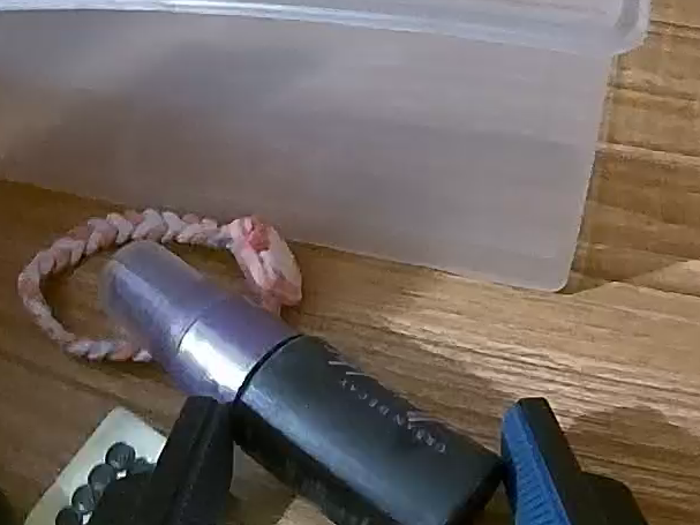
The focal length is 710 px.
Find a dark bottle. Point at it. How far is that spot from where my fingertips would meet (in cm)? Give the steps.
Where the fingertips would meet: pixel (366, 439), depth ≈ 12.9 cm
Dark bottle: pixel (389, 473), depth ≈ 10.8 cm
Forward = object depth − fingertip depth = 10.8 − 12.9 = -2.1 cm
Right of the fingertips ≈ 0.3 cm
Down from the fingertips ≈ 0.0 cm
Total distance = √(forward² + right² + down²) = √((-2.1)² + 0.3² + 0.0²) = 2.1 cm
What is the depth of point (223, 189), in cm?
16.4
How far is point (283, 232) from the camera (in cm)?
17.0
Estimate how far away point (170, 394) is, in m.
0.153
